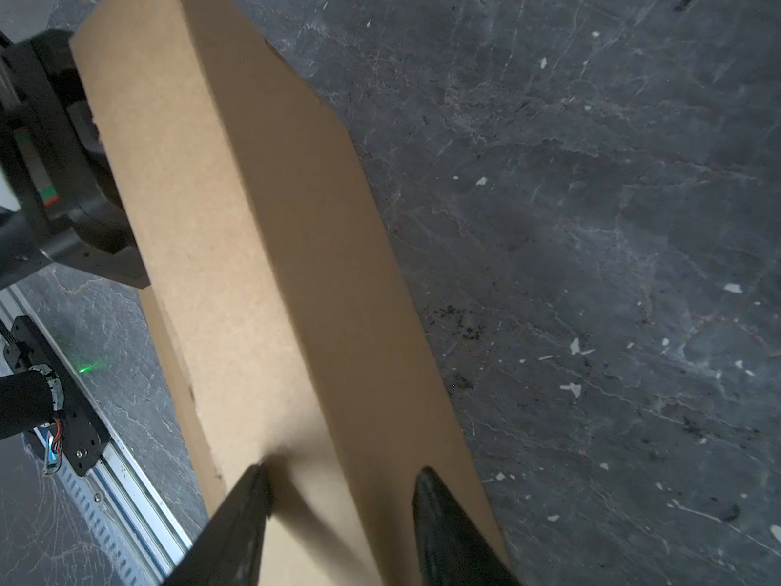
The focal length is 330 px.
<question>Distance the end effector must still advance to draw level with the cardboard at pixel 304,381?</question>
<answer>0.2 inches</answer>
<question>how far sideways is the cardboard at pixel 304,381 from the tool tip</question>
<answer>left by 0.4 inches</answer>
<question>How far vertically does the cardboard at pixel 304,381 sit from the gripper's forward line, in the gripper's own frame?</question>
<answer>up by 1.2 inches</answer>
